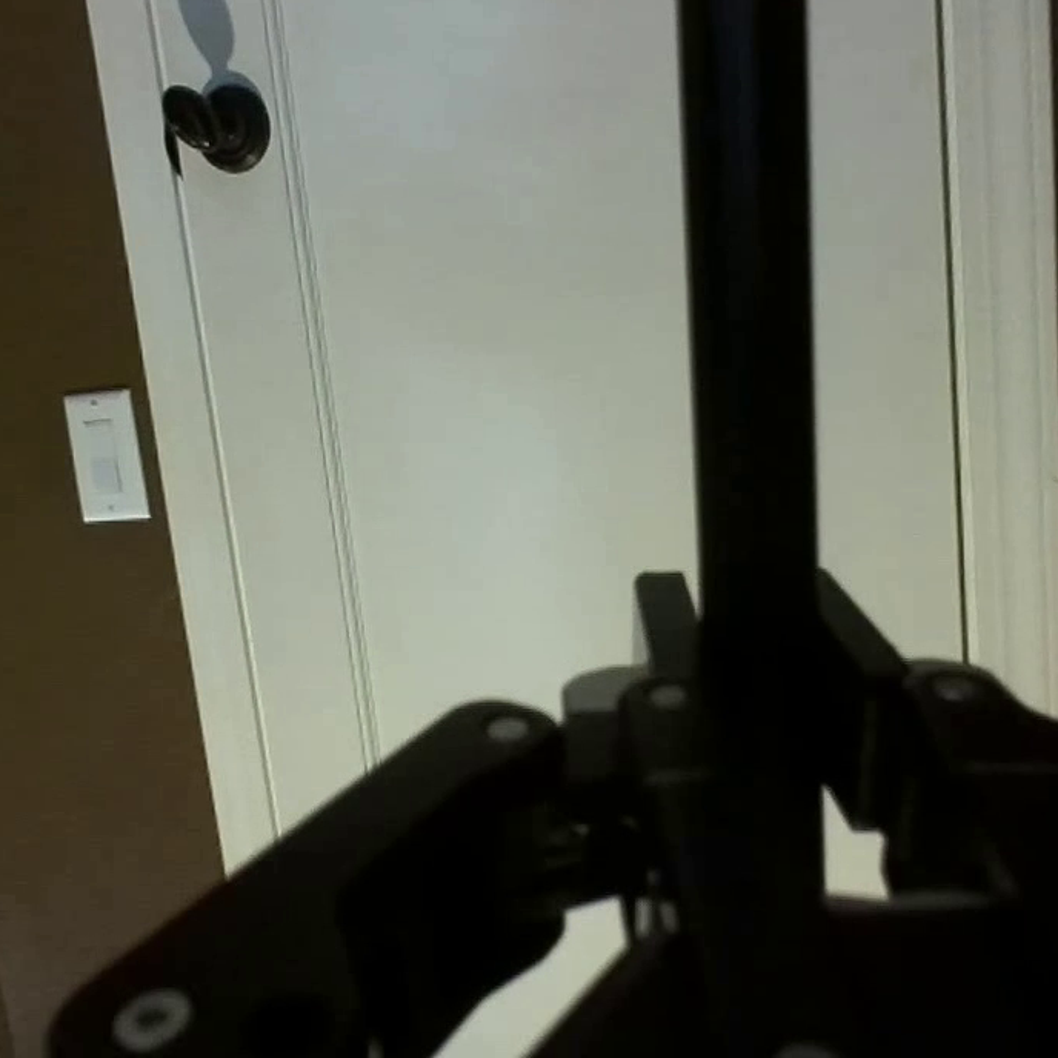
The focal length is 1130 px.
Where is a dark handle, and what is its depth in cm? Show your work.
Location: (214, 122)
Endpoints: (166, 132), (269, 126)
Span in the image = √((269 - 166)² + (132 - 126)²) = 103 px
Actual span ≈ 8.0 cm
Distance from the camera = focal length × actual span / span in the image = 1130 × 8.0 / 103 = 87.8 cm
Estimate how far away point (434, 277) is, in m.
0.866
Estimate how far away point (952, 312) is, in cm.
72.7
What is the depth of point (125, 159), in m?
0.943
